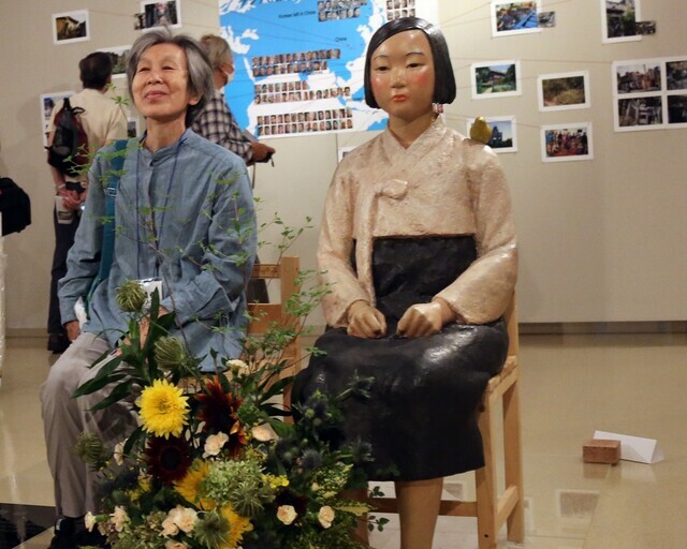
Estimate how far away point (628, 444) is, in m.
3.574
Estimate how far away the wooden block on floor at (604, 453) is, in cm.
357.2
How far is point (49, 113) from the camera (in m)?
6.941
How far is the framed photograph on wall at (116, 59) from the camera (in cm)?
666.4
